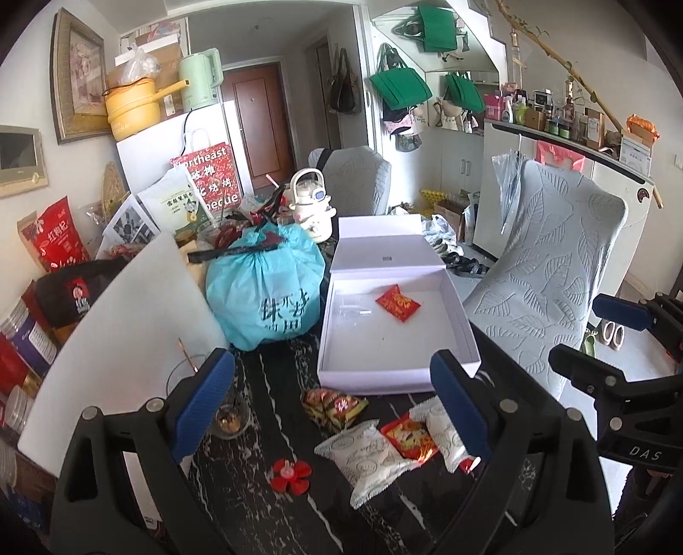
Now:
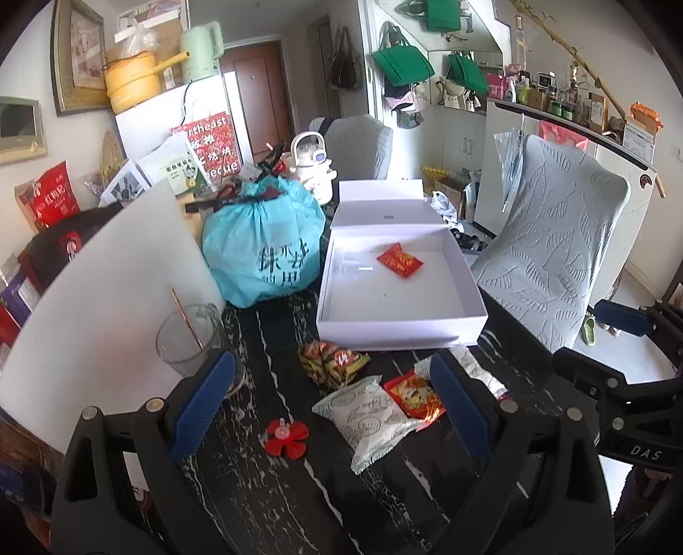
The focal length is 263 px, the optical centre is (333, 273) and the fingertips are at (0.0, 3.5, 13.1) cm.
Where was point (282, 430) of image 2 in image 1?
[287, 469]
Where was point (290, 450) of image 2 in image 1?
[294, 486]
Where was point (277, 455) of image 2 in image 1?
[282, 491]
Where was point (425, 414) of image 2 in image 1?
[419, 454]
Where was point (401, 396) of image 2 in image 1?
[396, 439]
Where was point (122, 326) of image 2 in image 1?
[134, 378]
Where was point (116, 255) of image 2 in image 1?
[125, 311]
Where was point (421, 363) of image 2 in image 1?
[416, 408]
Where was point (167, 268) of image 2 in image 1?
[173, 317]
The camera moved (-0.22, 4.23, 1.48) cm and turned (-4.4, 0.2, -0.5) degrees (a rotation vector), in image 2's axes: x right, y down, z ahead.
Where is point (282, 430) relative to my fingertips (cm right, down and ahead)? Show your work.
In image 1: (287, 469)
Lens distortion: too large to triangulate
Depth by eye: about 24.6 cm
Right of the camera: about -5.5 cm
Down from the camera: about 17.0 cm
Offset = (right, down, depth) - fingertips = (-5.5, 17.0, 24.6) - (0.0, 3.5, 13.1) = (-5.5, 13.5, 11.5) cm
Between the fingers? no
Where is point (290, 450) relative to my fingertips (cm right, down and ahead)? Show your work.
In image 1: (294, 486)
Lens distortion: too large to triangulate
Depth by eye: about 24.3 cm
Right of the camera: about -4.8 cm
Down from the camera: about 19.8 cm
Offset = (right, down, depth) - fingertips = (-4.8, 19.8, 24.3) - (0.0, 3.5, 13.1) = (-4.8, 16.3, 11.2) cm
Between the fingers? no
